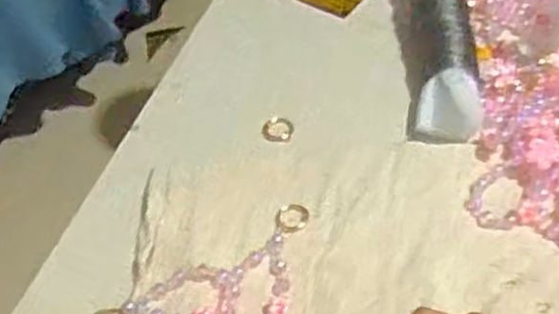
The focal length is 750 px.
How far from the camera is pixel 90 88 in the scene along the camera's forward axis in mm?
1398

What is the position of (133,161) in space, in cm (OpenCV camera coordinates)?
(-10.5, 0.3, 55.3)

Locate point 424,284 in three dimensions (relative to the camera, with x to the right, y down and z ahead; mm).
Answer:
(92, 81, 472)

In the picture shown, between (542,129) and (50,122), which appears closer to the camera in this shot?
(542,129)

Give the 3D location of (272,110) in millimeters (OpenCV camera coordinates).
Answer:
(-5, -36, 584)

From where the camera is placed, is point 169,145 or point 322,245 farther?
point 169,145

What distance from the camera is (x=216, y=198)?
53.0 cm

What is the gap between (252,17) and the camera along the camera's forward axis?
0.656 m

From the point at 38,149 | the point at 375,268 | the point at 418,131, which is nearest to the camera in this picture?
the point at 375,268

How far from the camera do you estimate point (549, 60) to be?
0.567m

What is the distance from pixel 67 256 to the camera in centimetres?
51.0

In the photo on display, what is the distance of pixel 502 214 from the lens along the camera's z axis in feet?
1.637

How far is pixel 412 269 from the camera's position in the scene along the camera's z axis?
1.579 feet

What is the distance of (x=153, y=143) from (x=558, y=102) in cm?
29.5

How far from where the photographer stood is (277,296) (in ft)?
1.560

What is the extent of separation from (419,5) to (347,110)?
111 mm

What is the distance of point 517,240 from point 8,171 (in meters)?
1.018

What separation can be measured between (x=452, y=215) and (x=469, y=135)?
0.226 ft

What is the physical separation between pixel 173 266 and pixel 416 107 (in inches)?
8.35

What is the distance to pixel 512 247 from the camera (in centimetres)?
48.4

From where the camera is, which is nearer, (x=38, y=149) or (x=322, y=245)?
(x=322, y=245)

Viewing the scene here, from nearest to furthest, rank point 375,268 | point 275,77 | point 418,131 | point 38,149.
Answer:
point 375,268 < point 418,131 < point 275,77 < point 38,149

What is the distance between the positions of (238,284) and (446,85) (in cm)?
20.9
